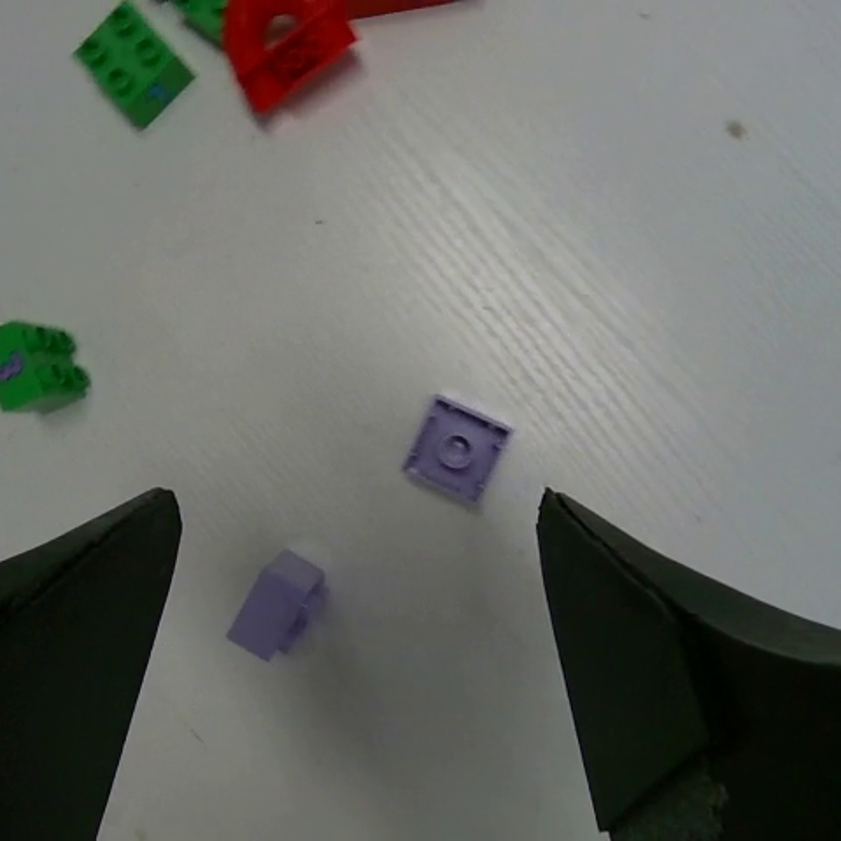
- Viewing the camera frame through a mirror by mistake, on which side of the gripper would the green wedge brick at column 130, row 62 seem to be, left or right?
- right
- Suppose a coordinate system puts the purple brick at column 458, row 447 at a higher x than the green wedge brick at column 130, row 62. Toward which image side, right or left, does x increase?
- right
